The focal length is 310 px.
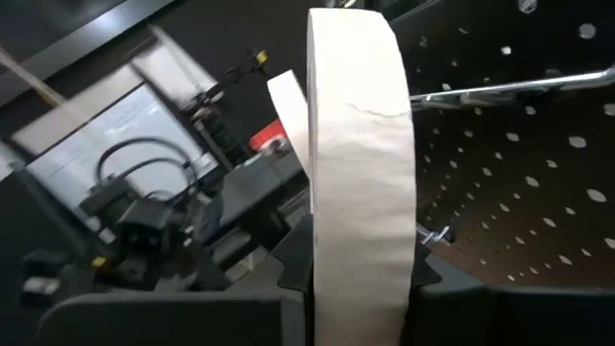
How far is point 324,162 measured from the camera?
63 millimetres

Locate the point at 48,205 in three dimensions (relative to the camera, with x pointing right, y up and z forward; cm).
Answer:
(-195.1, -24.0, 226.6)

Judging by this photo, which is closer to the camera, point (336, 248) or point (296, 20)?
point (336, 248)

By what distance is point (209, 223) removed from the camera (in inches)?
43.41

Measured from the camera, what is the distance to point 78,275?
0.928 ft

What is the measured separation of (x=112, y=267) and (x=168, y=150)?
243.7 cm

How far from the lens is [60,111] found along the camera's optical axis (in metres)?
2.67

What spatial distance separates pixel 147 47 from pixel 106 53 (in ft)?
1.15

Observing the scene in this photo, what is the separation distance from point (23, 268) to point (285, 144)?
958 mm

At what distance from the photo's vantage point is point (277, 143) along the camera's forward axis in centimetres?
123.4

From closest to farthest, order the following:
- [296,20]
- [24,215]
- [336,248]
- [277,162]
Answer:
[336,248] < [277,162] < [24,215] < [296,20]

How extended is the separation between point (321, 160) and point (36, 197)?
287.5 centimetres

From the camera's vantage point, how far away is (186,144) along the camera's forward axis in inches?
100.07

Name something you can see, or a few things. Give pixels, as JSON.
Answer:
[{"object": "ring", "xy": [357, 259]}, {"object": "silver peg", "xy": [509, 87]}]

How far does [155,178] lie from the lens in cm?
254.4

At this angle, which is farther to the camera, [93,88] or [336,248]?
[93,88]

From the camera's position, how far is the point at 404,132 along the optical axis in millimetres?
62

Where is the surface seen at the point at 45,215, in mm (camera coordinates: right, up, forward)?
(-1899, -306, 2182)
